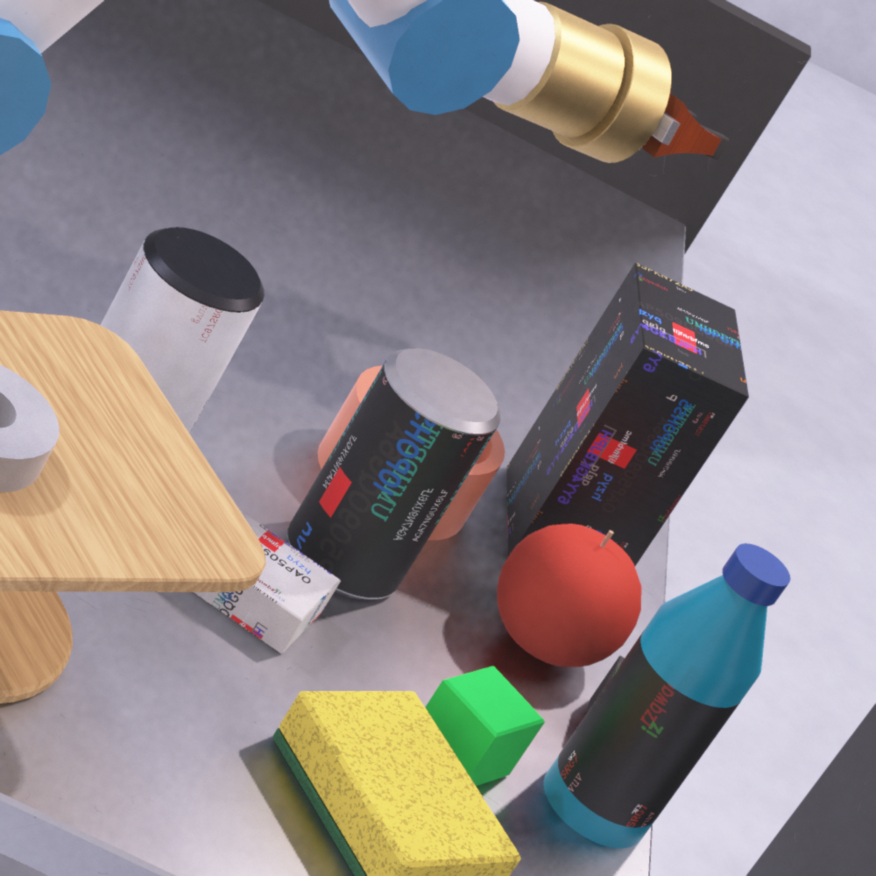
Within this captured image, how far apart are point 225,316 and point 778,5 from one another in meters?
3.424

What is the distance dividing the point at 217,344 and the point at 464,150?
61.4cm

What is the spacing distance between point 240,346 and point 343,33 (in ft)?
1.557

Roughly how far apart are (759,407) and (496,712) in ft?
7.337

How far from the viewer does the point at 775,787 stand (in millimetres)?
2862

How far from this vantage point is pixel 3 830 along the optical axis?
1.209 m

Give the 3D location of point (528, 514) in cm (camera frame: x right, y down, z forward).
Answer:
(5.0, 4.3, 155.6)

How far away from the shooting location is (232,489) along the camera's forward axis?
147.9 centimetres

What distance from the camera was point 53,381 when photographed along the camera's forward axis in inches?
50.33

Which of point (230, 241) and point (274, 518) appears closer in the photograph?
point (274, 518)

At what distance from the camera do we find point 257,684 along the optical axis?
1.353 metres

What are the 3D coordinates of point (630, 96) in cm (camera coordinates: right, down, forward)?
(10.8, -19.1, 156.8)

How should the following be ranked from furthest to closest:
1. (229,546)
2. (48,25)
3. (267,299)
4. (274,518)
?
(267,299)
(274,518)
(48,25)
(229,546)

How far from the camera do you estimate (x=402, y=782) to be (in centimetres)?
129.2

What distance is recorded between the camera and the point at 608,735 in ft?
4.472

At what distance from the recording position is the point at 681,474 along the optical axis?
1.527 meters
